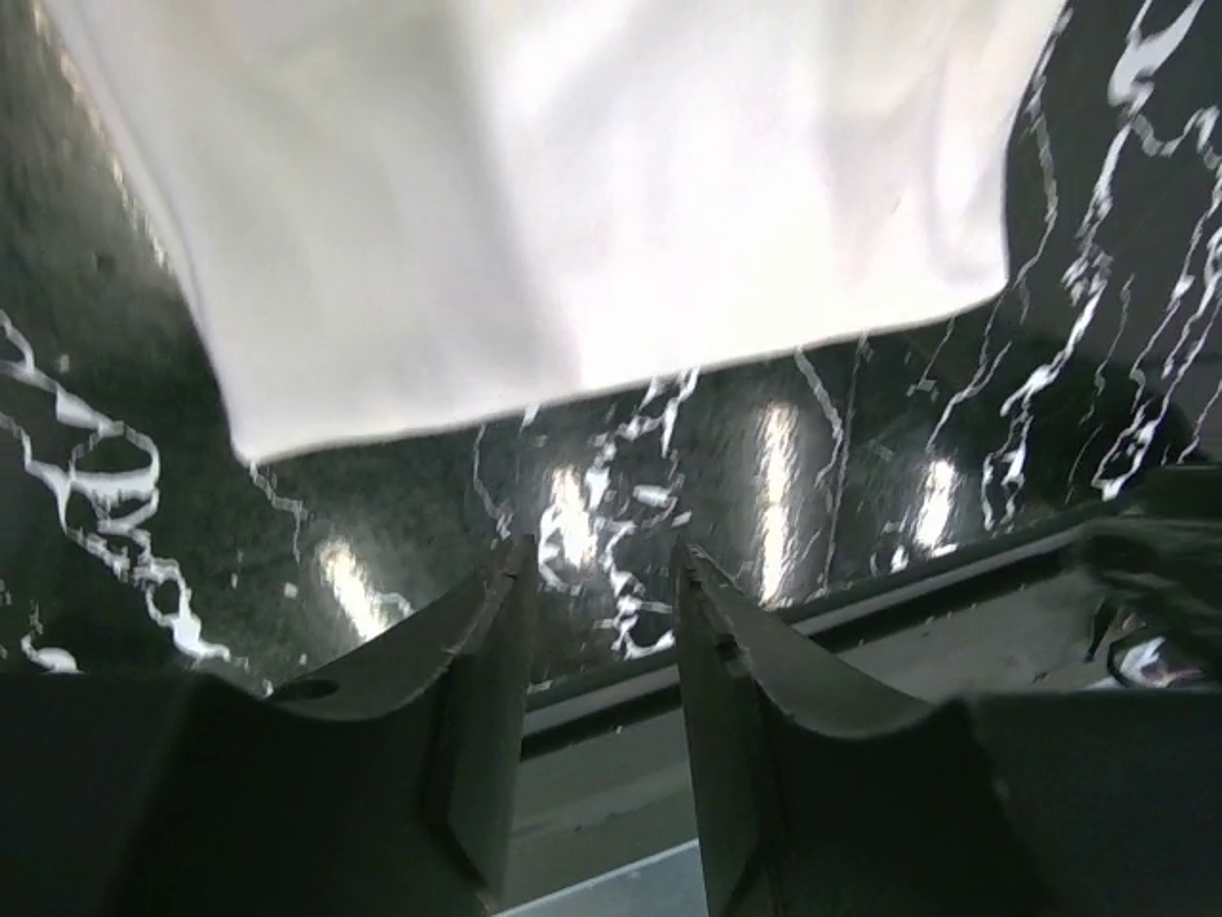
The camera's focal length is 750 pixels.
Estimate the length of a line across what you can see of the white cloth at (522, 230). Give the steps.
Actual size ≈ 21.7 cm
Endpoints: (155, 230), (1003, 230)
Size in the image = 1003 - 155 = 848 px
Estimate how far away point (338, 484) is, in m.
0.20
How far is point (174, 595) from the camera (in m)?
0.20
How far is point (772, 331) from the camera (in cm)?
21.1
